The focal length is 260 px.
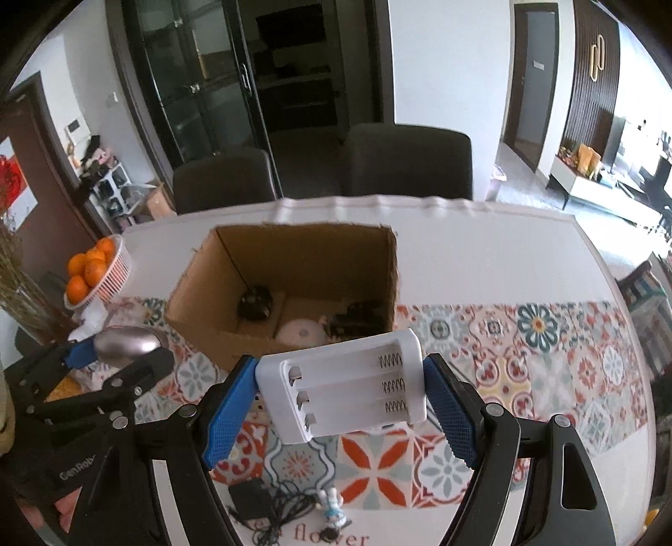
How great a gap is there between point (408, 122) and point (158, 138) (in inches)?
61.85

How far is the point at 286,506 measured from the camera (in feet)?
0.714

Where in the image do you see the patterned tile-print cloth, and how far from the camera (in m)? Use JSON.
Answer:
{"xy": [542, 357], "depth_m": 0.296}

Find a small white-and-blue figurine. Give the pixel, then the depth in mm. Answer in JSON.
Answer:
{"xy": [333, 510], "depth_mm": 204}

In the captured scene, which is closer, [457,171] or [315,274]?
[315,274]

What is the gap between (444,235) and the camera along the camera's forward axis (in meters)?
0.467

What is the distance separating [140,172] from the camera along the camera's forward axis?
4.271ft

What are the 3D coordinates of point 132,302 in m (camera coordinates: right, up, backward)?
(-0.473, -0.030, -0.450)

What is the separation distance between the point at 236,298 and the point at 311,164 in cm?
213.7

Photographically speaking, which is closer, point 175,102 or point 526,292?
point 526,292

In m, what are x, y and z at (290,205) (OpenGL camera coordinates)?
(-0.114, 0.195, -0.572)

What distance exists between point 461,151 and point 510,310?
0.478m

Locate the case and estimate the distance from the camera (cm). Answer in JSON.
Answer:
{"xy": [126, 341], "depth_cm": 11.5}

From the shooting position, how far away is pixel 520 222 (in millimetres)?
476

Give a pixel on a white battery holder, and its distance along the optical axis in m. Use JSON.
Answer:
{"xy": [342, 384], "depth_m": 0.111}

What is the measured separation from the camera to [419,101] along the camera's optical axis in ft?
3.177

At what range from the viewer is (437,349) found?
334mm

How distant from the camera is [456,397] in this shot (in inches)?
3.11

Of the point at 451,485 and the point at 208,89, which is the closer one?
the point at 451,485

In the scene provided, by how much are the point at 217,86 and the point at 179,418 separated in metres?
1.636

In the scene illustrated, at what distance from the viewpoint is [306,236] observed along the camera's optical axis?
292mm
